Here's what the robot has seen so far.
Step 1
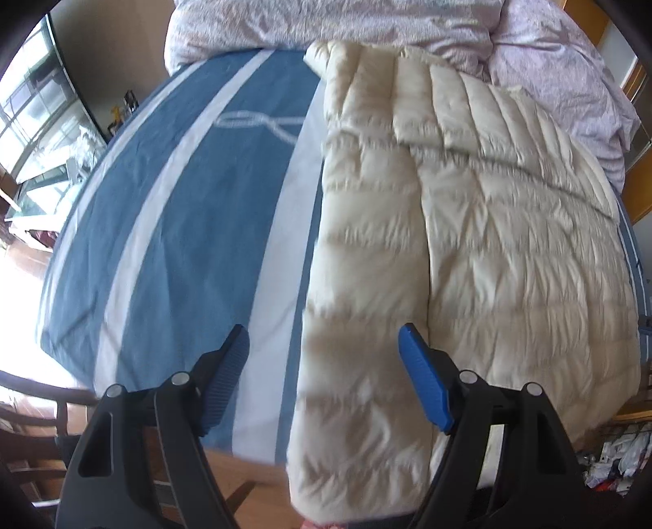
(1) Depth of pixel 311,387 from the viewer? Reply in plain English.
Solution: In this image, the depth of pixel 311,387 is roughly 117 mm.
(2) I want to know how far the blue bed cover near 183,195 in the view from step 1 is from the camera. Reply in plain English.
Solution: The z-distance from the camera to the blue bed cover near 183,195 in the view from step 1 is 184 mm.
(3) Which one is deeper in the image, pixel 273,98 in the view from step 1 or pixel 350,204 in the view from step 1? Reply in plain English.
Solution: Between pixel 273,98 in the view from step 1 and pixel 350,204 in the view from step 1, the one that lies farther from the camera is pixel 273,98 in the view from step 1.
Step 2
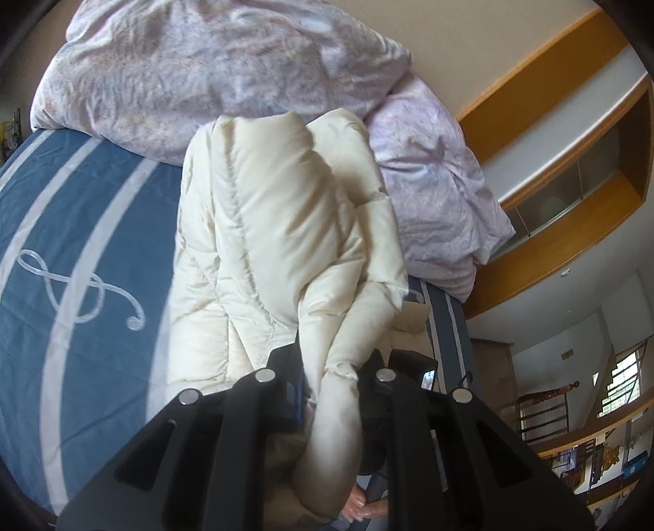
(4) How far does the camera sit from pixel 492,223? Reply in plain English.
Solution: The range from the camera to pixel 492,223 is 533 mm.
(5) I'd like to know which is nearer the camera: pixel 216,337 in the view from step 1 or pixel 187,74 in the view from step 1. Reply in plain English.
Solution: Weighing pixel 216,337 in the view from step 1 against pixel 187,74 in the view from step 1 for camera distance, the nearer is pixel 216,337 in the view from step 1.
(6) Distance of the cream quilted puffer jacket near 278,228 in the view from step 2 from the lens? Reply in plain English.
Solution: The depth of the cream quilted puffer jacket near 278,228 in the view from step 2 is 100 mm.
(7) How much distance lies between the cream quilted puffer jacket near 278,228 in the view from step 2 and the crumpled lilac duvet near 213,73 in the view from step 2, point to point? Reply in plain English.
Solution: Straight-line distance, the cream quilted puffer jacket near 278,228 in the view from step 2 to the crumpled lilac duvet near 213,73 in the view from step 2: 331 mm.
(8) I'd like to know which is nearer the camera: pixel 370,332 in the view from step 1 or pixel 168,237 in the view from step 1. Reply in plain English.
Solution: Comparing pixel 370,332 in the view from step 1 with pixel 168,237 in the view from step 1, the nearer to the camera is pixel 370,332 in the view from step 1.
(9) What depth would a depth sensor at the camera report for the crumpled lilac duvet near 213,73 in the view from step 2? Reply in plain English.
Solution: The camera sees the crumpled lilac duvet near 213,73 in the view from step 2 at a depth of 250 mm.
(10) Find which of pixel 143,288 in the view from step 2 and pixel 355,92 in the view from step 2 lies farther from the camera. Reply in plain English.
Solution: Between pixel 143,288 in the view from step 2 and pixel 355,92 in the view from step 2, the greater distance from the camera belongs to pixel 355,92 in the view from step 2.
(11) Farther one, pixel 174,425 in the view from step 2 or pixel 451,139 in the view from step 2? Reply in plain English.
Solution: Looking at pixel 174,425 in the view from step 2 and pixel 451,139 in the view from step 2, the one further back is pixel 451,139 in the view from step 2.
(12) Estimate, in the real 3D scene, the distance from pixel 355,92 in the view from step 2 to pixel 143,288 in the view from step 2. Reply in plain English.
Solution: In the real scene, pixel 355,92 in the view from step 2 and pixel 143,288 in the view from step 2 are separated by 413 mm, point to point.
